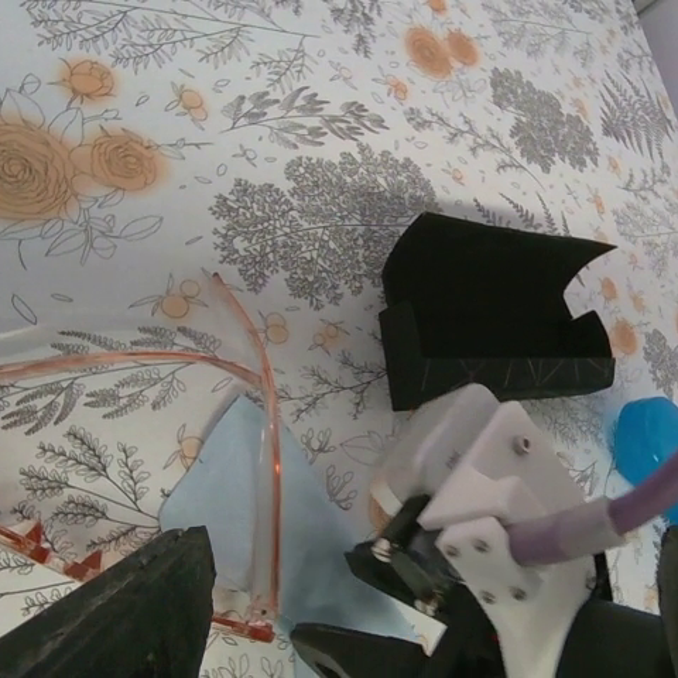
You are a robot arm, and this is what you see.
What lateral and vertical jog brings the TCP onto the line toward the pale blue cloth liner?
4.6 centimeters left and 14.3 centimeters down in the tool frame.
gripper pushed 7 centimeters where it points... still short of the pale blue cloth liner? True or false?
True.
